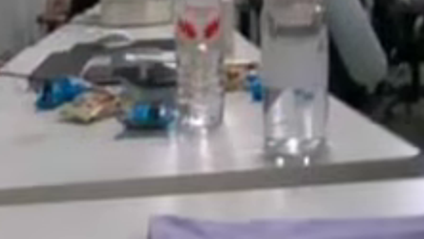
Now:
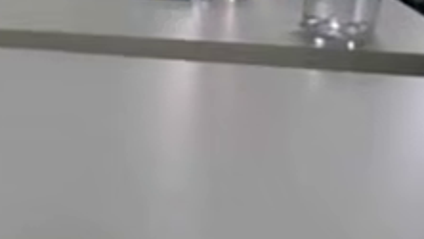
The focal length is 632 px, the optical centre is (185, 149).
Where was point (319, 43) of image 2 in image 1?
[280, 162]
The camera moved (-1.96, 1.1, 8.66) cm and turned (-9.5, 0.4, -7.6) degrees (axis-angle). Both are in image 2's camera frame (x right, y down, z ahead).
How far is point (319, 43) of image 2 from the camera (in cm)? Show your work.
Same point in image 1: (280, 162)
Lens distortion: small
With the camera's turn undone = (280, 162) rotated by (9.5, -0.4, 7.6) degrees = (281, 69)
Disparity in x = 281 - 319 = -38 px
Pixels from centre = 281 - 185 = 96 px
Depth = (focal length * move right - pixels from centre * move ahead) / disparity = (632 * (-1.96) - 96 * 8.66) / (-38) = (-1238.72 - 831.36) / (-38) = -2070.08 / (-38) = 54.5 cm
